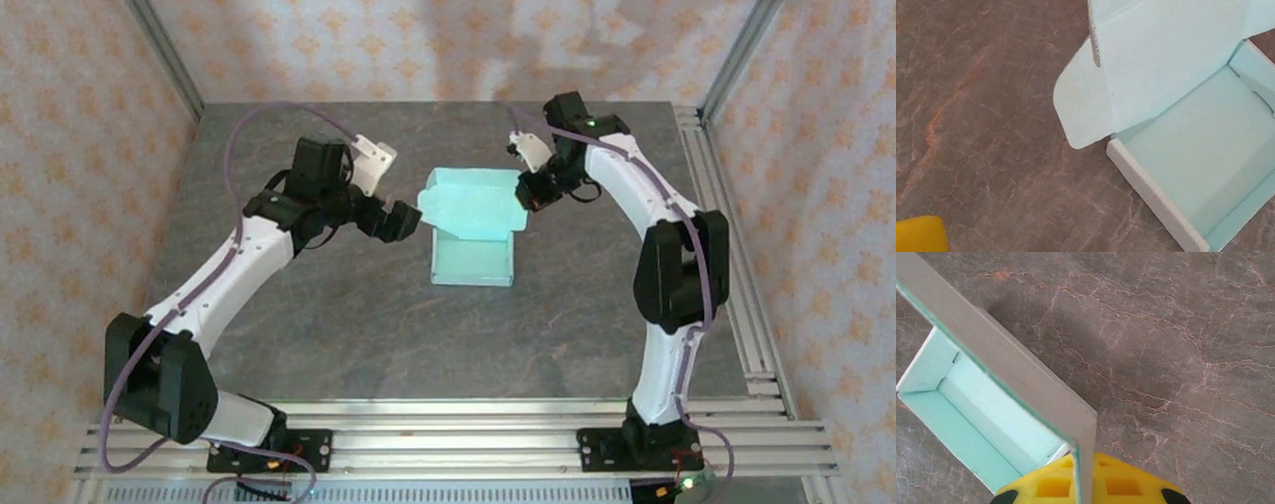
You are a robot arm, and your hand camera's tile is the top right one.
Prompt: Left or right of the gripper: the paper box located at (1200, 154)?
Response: Right.

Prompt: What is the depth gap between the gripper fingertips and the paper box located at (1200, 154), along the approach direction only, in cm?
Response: 18.7 centimetres.

